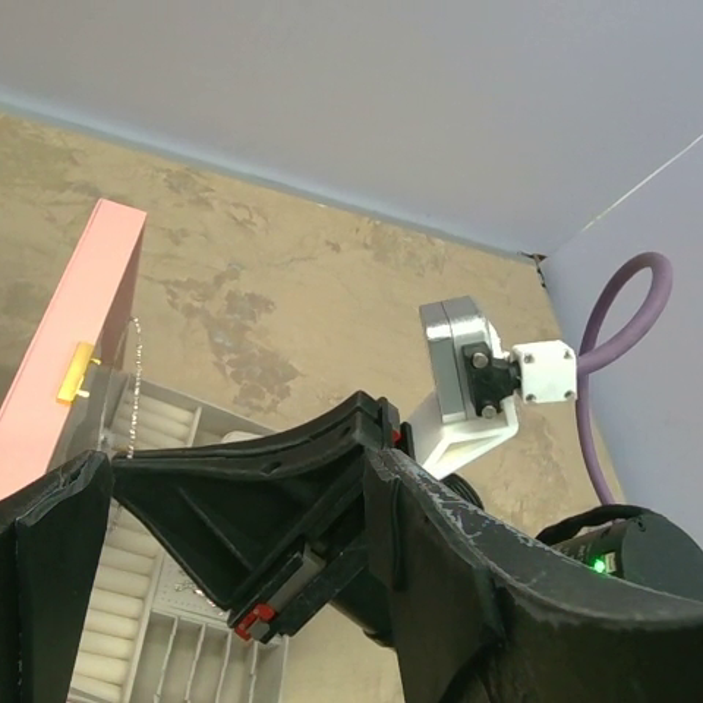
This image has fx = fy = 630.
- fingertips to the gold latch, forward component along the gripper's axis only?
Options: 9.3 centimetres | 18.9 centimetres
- 9.3 centimetres
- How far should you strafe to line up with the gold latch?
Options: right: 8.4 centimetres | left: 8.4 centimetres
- left: 8.4 centimetres
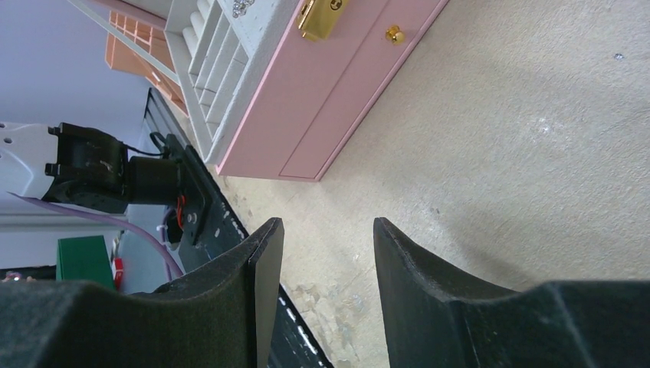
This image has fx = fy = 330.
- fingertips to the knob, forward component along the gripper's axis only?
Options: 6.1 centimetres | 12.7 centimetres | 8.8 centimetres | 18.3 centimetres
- 8.8 centimetres
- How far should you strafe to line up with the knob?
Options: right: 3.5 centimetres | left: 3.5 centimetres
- right: 3.5 centimetres
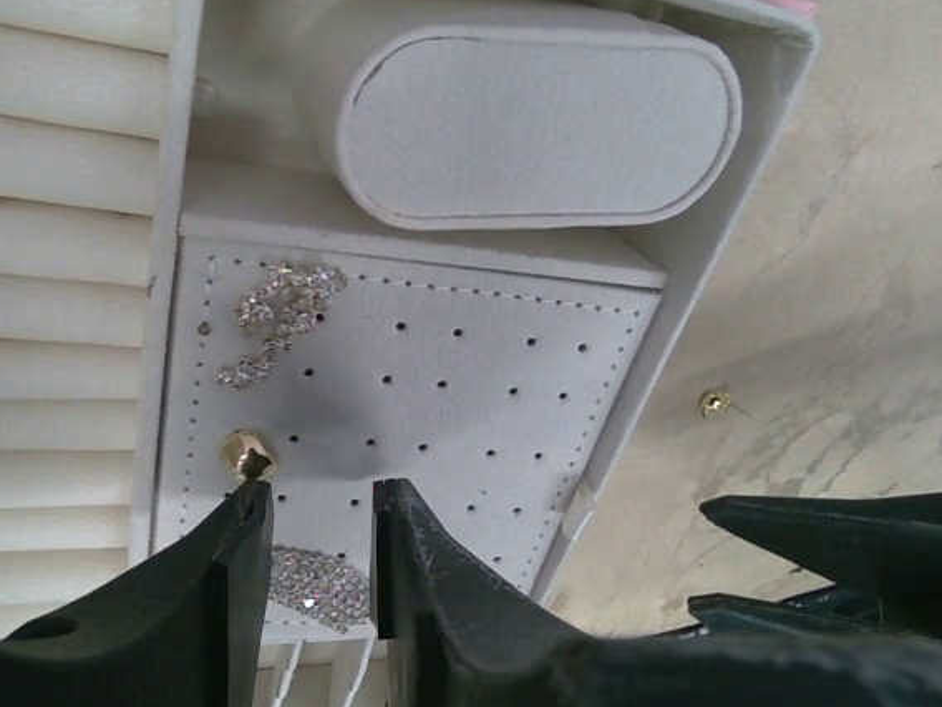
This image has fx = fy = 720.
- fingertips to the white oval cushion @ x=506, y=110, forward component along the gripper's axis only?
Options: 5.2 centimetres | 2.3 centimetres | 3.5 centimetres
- 2.3 centimetres
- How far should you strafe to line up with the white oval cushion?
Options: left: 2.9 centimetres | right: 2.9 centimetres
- right: 2.9 centimetres
